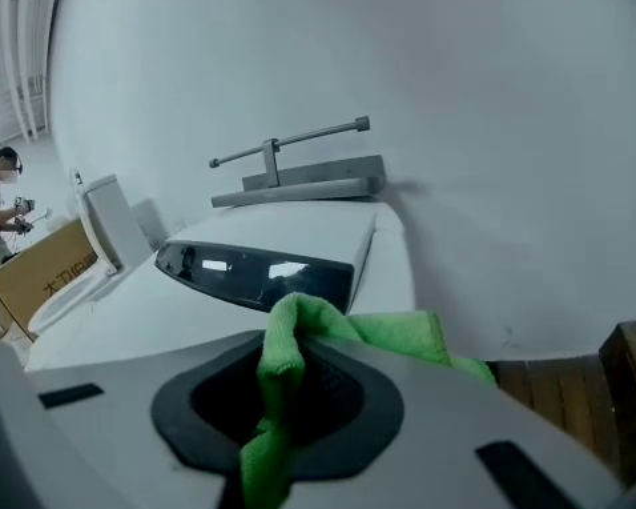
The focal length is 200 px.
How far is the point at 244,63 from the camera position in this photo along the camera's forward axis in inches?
9.31

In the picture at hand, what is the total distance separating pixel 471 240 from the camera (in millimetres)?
282

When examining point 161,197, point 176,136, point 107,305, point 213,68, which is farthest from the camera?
point 161,197

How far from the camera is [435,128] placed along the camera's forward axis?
0.22 metres

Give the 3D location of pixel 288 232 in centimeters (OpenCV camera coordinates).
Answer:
(-2.7, -2.0, 18.3)

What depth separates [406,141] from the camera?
0.24 meters

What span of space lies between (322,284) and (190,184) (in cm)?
51.4

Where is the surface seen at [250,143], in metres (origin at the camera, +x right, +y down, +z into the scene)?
(-0.122, -0.209, 0.327)

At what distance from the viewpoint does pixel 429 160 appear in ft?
0.81

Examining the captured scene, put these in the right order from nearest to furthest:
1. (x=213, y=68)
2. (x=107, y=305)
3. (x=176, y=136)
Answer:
(x=107, y=305) → (x=213, y=68) → (x=176, y=136)

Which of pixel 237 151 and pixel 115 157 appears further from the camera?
pixel 115 157

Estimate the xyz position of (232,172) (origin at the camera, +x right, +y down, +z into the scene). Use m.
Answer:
(-0.183, -0.177, 0.384)

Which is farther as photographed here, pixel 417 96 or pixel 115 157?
pixel 115 157

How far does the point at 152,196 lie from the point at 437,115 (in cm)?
85.1

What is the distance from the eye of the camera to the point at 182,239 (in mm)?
224

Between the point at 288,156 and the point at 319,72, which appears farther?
the point at 288,156

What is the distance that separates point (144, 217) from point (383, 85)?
3.198 ft

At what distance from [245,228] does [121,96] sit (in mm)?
764

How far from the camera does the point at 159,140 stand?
0.40m

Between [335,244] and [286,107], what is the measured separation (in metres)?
0.26

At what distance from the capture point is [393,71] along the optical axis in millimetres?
195

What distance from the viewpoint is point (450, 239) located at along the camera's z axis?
0.30 meters

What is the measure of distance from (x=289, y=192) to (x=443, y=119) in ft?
0.75
